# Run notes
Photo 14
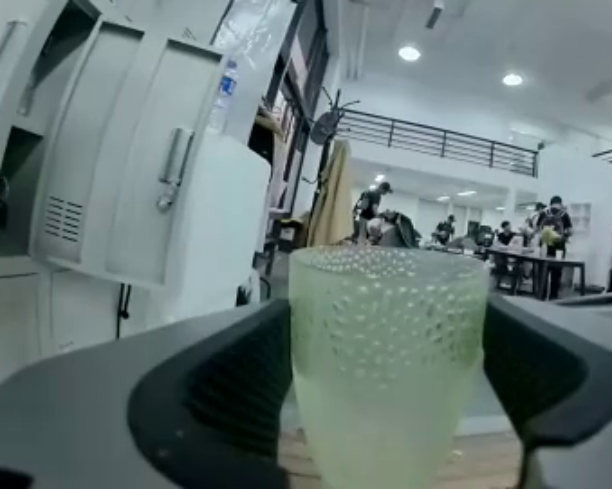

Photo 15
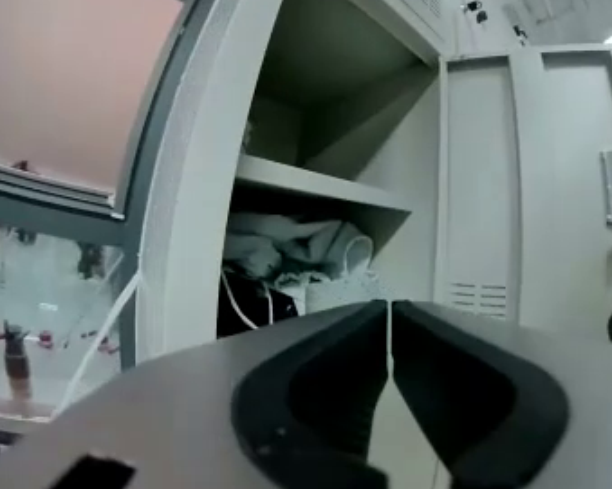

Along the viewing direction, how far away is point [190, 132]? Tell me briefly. The z-distance from the camera to point [190, 132] is 15.7 centimetres.
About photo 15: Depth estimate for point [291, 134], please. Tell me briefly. The camera's distance to point [291, 134] comes out to 61.5 centimetres.
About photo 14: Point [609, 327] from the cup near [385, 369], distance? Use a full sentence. distance from point [609, 327] to the cup near [385, 369] is roughly 7.6 centimetres
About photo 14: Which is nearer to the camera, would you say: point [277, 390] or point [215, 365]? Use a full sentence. In the comparison between point [277, 390] and point [215, 365], the closer to the camera is point [215, 365].
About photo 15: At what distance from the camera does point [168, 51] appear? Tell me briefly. Point [168, 51] appears at a camera distance of 71.0 centimetres.
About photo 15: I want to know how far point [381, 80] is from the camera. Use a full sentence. Seen from the camera, point [381, 80] lies at a depth of 39.4 centimetres.
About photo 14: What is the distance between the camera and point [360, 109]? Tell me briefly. Point [360, 109] has a depth from the camera of 631.0 centimetres.
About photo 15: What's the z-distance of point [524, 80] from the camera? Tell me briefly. The depth of point [524, 80] is 22.7 centimetres.
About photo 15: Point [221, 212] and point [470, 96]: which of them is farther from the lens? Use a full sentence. Looking at point [221, 212] and point [470, 96], the one further back is point [470, 96].
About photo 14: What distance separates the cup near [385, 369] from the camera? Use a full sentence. Relative to the camera, the cup near [385, 369] sits at a depth of 9.8 centimetres.
